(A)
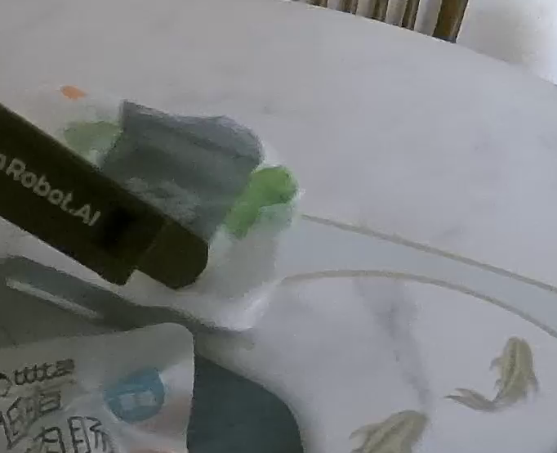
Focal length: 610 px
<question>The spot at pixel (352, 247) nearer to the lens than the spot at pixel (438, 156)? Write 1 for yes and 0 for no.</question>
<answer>1</answer>
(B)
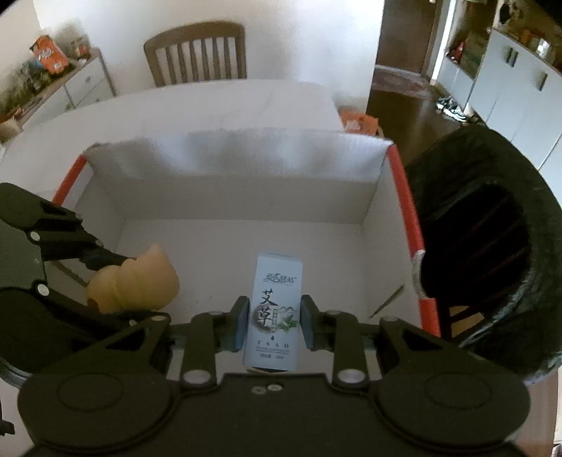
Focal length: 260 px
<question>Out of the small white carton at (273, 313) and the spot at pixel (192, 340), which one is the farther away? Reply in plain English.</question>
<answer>Comparing how far the small white carton at (273, 313) and the spot at pixel (192, 340) are from the camera, the farther is the small white carton at (273, 313).</answer>
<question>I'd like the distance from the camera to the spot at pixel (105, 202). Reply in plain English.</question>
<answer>The spot at pixel (105, 202) sits 23.1 cm from the camera.</answer>
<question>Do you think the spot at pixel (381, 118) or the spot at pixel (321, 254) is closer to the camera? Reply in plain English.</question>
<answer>When the spot at pixel (381, 118) and the spot at pixel (321, 254) are compared by distance to the camera, the closer is the spot at pixel (321, 254).</answer>
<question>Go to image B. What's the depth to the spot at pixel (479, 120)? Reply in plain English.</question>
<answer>Judging by eye, the spot at pixel (479, 120) is 155.2 cm from the camera.</answer>
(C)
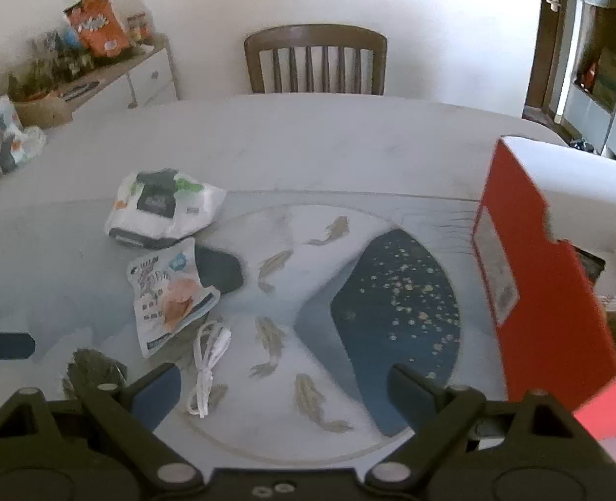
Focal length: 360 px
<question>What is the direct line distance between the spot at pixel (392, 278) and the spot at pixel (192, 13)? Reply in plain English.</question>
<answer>The distance of the spot at pixel (392, 278) from the spot at pixel (192, 13) is about 118.3 cm.</answer>
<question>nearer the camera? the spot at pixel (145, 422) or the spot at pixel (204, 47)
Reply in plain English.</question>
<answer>Comparing how far the spot at pixel (145, 422) and the spot at pixel (204, 47) are from the camera, the nearer is the spot at pixel (145, 422).</answer>
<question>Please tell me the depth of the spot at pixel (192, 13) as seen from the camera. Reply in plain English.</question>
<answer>Measured from the camera, the spot at pixel (192, 13) is 99.7 cm away.</answer>
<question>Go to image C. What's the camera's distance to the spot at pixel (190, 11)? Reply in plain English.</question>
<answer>The depth of the spot at pixel (190, 11) is 99.1 cm.</answer>
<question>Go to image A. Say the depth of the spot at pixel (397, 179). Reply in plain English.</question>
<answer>The spot at pixel (397, 179) lies at roughly 30.4 cm from the camera.</answer>
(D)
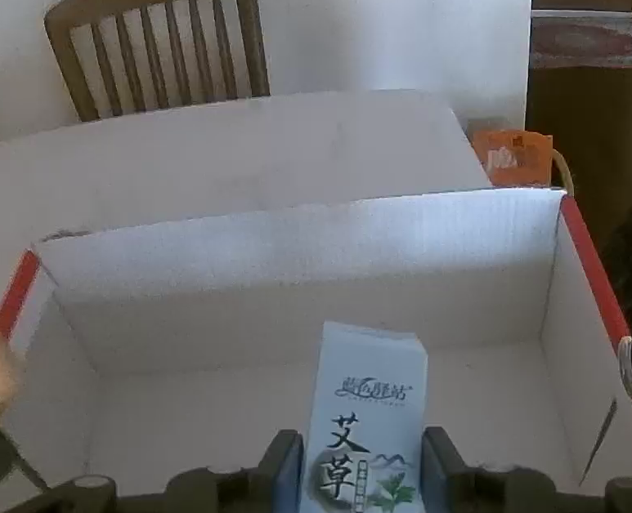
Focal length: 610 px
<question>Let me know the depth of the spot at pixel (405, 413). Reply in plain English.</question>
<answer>In this image, the depth of the spot at pixel (405, 413) is roughly 13.7 cm.</answer>
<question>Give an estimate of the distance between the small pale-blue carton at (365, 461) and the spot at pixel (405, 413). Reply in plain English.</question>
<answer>Measured in 3D, the distance from the small pale-blue carton at (365, 461) to the spot at pixel (405, 413) is 1.6 cm.</answer>
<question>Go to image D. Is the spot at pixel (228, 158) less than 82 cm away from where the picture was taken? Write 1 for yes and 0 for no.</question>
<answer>1</answer>
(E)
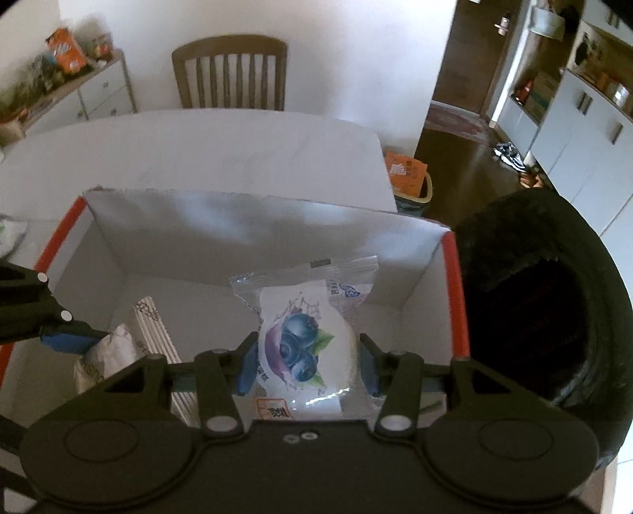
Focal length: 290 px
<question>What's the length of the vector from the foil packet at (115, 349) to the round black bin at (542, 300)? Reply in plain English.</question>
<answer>The vector from the foil packet at (115, 349) to the round black bin at (542, 300) has a length of 53.3 cm.</answer>
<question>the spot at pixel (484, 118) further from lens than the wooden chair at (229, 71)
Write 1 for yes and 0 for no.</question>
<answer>1</answer>
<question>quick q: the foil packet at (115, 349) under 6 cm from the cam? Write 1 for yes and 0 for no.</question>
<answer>0</answer>
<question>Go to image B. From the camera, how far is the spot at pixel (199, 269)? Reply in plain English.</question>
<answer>The spot at pixel (199, 269) sits 24.0 cm from the camera.</answer>
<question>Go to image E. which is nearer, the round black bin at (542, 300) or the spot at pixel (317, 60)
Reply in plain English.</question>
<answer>Comparing the round black bin at (542, 300) with the spot at pixel (317, 60), the nearer to the camera is the round black bin at (542, 300).</answer>
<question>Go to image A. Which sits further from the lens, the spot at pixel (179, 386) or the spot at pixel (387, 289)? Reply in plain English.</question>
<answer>Measured from the camera, the farther of the spot at pixel (387, 289) and the spot at pixel (179, 386) is the spot at pixel (387, 289).</answer>
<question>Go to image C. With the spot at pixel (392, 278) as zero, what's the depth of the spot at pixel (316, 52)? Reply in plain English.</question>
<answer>The depth of the spot at pixel (316, 52) exceeds that of the spot at pixel (392, 278) by 79.1 cm.</answer>
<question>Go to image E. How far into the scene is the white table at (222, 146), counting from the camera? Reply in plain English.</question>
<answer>The white table at (222, 146) appears at a camera distance of 38.8 cm.</answer>
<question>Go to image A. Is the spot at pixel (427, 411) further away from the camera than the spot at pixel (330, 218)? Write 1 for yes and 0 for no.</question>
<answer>0</answer>
